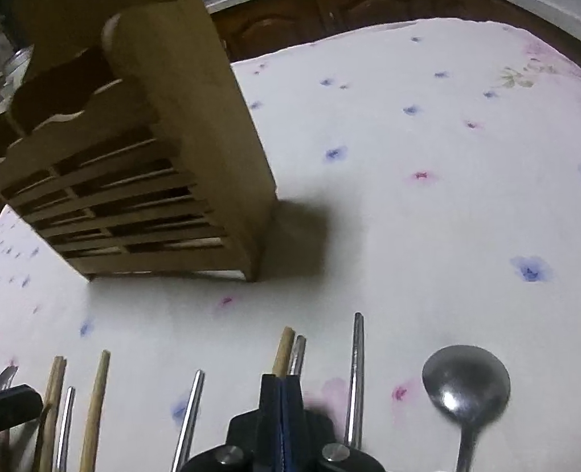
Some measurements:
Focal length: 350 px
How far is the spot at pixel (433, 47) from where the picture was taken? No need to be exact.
31 cm
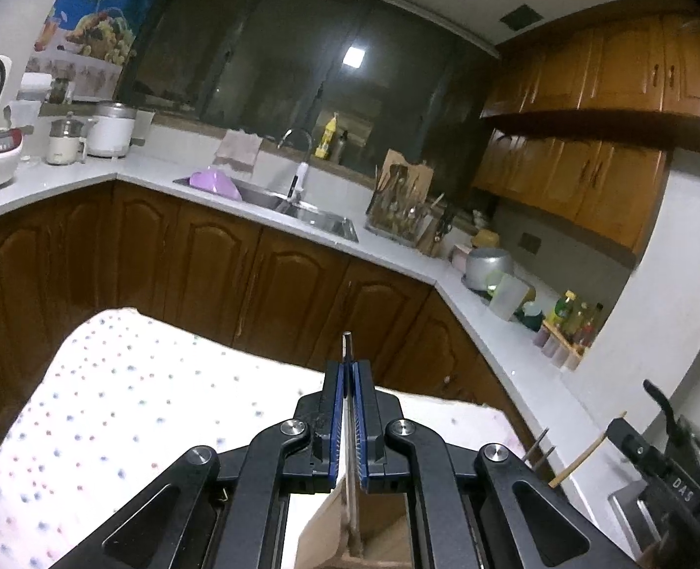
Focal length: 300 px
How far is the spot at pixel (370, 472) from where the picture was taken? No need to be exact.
6 cm
